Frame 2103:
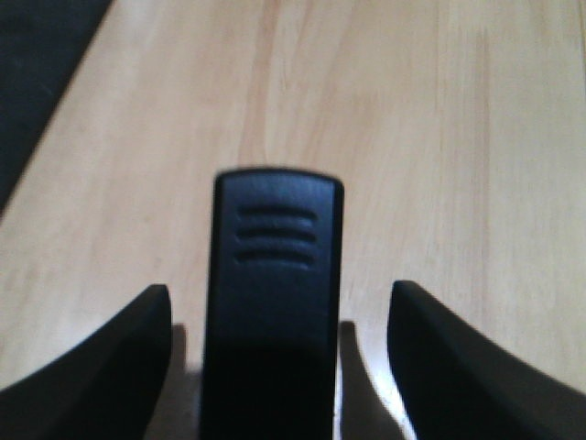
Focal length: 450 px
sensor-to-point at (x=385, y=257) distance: 19 cm
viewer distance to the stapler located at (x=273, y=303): 10 cm
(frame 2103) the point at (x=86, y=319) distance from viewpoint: 19 cm
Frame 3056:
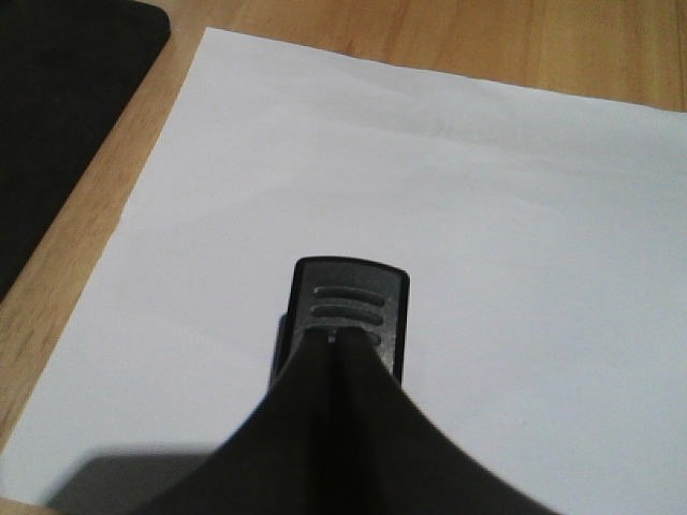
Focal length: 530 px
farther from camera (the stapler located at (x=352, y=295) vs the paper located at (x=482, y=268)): the paper
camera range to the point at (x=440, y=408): 19 cm
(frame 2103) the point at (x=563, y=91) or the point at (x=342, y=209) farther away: the point at (x=563, y=91)
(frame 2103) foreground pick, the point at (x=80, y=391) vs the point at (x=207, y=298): the point at (x=80, y=391)
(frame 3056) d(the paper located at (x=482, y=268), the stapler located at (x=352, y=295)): 10 cm
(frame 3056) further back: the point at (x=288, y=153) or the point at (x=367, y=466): the point at (x=288, y=153)
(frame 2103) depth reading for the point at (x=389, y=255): 19 cm
